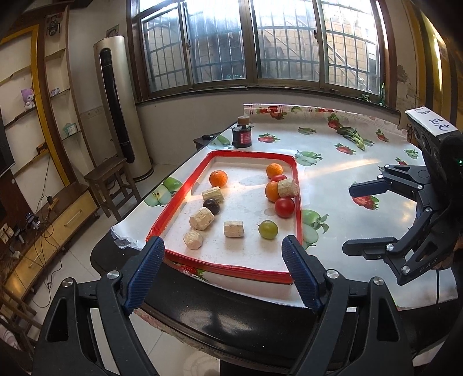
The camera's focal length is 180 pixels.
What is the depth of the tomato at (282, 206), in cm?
28.8
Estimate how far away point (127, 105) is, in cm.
155.3
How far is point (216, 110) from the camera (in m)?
1.574
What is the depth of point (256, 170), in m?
0.402
